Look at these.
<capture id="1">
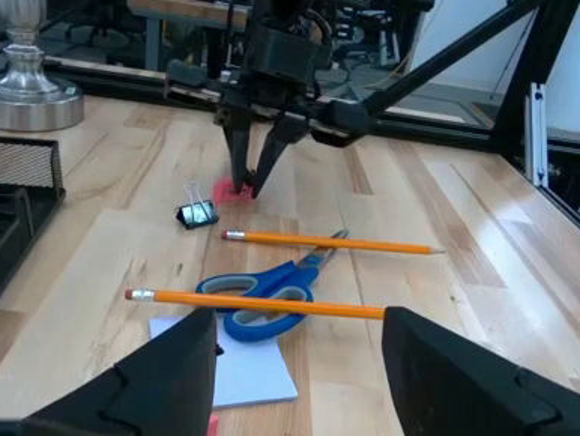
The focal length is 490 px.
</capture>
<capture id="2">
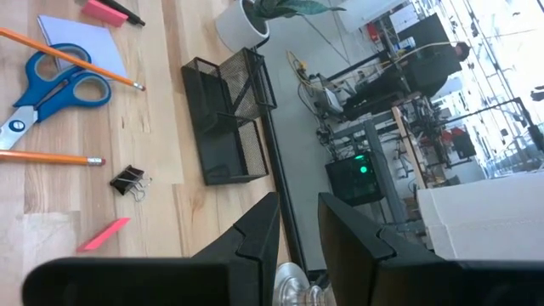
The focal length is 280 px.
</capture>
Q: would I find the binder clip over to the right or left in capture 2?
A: left
